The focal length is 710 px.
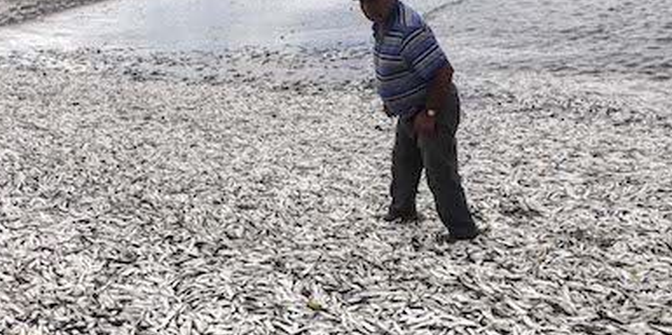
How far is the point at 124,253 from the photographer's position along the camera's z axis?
27.7ft

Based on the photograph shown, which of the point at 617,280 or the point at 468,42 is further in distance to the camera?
the point at 468,42

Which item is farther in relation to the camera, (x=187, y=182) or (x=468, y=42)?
(x=468, y=42)

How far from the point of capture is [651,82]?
1509cm

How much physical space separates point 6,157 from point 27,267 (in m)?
4.45

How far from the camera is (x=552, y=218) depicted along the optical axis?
852 cm

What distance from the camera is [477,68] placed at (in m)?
17.4

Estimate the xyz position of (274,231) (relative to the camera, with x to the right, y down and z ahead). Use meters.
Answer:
(-0.72, 0.77, 8.80)

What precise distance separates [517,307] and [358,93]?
31.7 feet

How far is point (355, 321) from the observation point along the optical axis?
6717mm

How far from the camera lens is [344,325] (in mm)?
6680

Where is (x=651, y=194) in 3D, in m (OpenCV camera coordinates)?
(4.17, 0.36, 9.02)

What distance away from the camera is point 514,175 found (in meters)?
10.0

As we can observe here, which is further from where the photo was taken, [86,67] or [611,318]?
[86,67]

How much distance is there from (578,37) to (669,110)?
24.6 ft

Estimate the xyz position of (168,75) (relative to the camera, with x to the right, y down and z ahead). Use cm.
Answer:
(-426, -238, 1865)

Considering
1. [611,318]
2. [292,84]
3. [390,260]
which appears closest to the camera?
[611,318]

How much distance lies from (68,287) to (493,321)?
4.41 metres

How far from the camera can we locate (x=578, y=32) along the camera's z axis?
2062 centimetres

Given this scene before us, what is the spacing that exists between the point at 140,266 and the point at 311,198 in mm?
2547

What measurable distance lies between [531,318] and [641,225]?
253 cm

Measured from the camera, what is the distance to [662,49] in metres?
17.9

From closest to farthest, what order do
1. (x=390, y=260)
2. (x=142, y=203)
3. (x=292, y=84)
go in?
(x=390, y=260) < (x=142, y=203) < (x=292, y=84)
